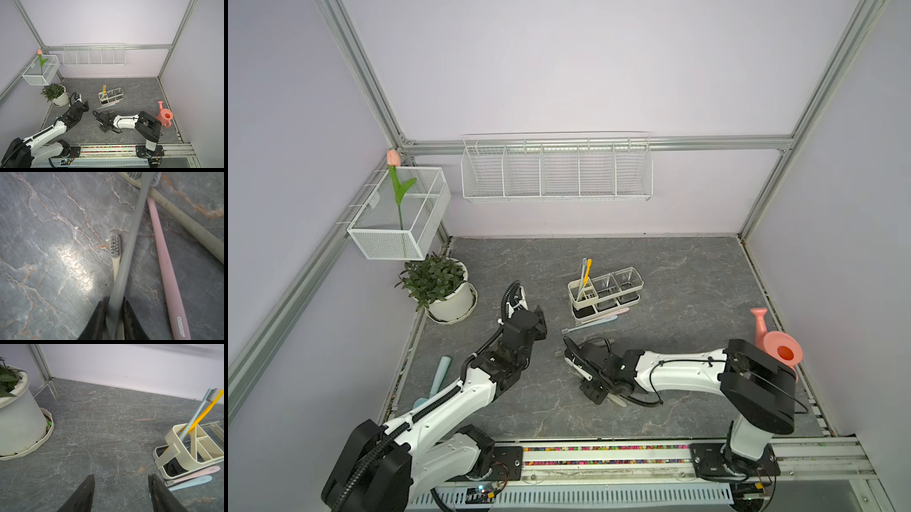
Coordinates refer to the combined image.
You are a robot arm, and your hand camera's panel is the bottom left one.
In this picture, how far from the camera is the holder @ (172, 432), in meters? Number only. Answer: 0.185
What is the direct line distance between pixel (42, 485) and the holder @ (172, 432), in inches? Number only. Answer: 11.9
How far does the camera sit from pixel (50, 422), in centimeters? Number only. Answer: 31.6
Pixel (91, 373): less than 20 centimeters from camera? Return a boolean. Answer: false
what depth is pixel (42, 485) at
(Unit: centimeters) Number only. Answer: 22.4
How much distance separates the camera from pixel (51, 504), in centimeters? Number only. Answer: 20.5
